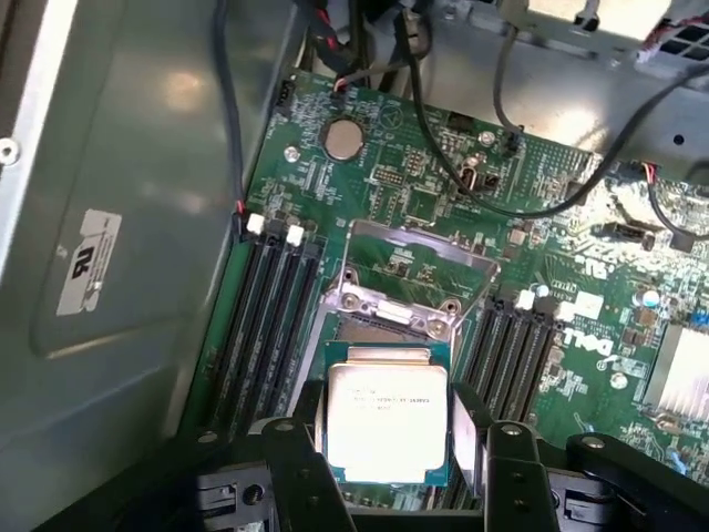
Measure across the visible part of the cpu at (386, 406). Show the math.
Real span ≈ 4.4 cm
Endpoints: (385, 483), (388, 345)
Apparent span = √((388 - 385)² + (483 - 345)²) = 138 px
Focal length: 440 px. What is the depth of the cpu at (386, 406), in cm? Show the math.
Depth = focal length × real span / apparent span = 440 × 4.4 / 138 = 14.0 cm
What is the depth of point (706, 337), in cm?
21.3
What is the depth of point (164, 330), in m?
0.189
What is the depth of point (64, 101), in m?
0.084
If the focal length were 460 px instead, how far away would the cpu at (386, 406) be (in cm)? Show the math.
Depth = focal length × real span / apparent span = 460 × 4.4 / 138 = 14.7 cm
